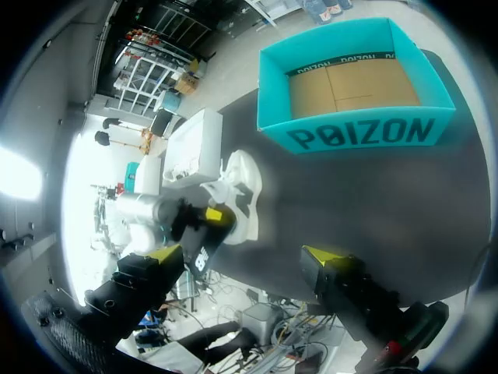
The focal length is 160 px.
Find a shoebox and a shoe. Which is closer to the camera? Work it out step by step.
Shoebox: pixel (346, 85), depth ≈ 31.8 cm
Shoe: pixel (239, 185), depth ≈ 46.5 cm
Depths: 31.8 < 46.5
Closer to the camera: shoebox
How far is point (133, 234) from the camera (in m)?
0.437
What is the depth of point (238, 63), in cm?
194.9
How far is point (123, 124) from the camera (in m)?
3.413
